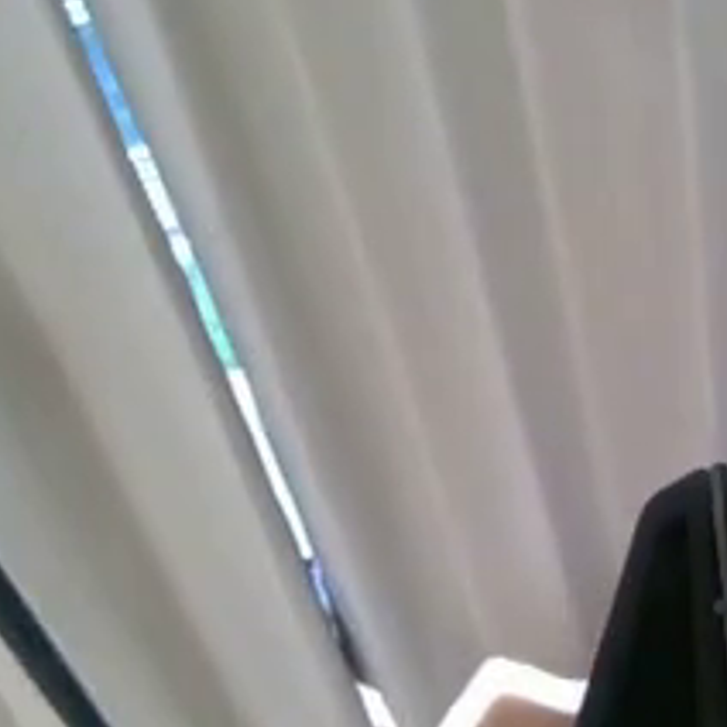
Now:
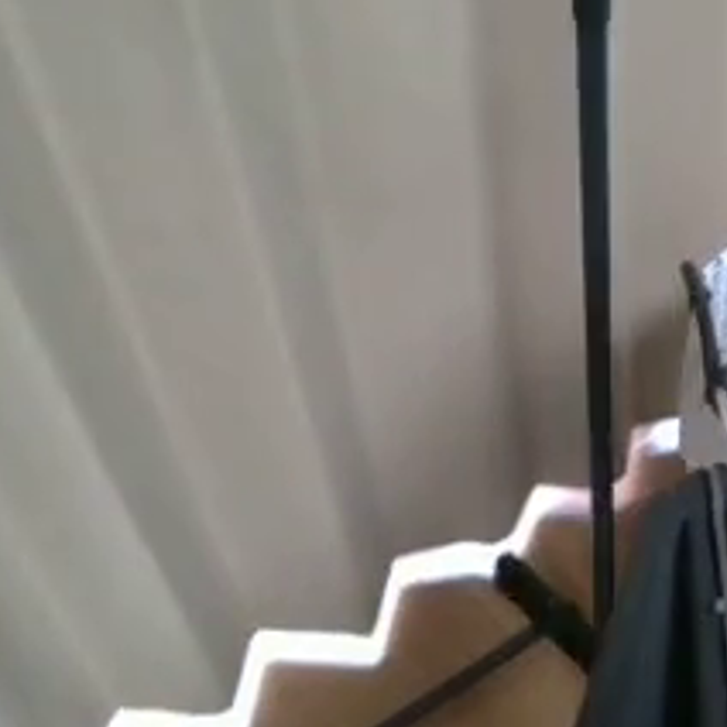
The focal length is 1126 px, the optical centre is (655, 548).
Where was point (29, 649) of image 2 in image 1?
[428, 582]
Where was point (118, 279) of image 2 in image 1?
[566, 251]
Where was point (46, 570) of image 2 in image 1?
[455, 513]
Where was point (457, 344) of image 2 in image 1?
out of view
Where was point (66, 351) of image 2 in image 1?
[509, 313]
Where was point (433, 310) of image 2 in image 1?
out of view
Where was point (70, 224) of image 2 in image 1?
[534, 194]
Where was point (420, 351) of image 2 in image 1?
out of view
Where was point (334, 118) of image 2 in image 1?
out of view
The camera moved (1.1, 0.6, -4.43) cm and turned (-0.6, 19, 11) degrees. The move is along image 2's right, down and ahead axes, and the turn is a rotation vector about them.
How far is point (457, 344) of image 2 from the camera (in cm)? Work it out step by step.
Match in image 1: out of view, so can't triangulate
Estimated depth ≈ 112.5 cm
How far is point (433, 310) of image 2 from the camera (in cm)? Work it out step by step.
Match in image 1: out of view, so can't triangulate
Estimated depth ≈ 108.2 cm
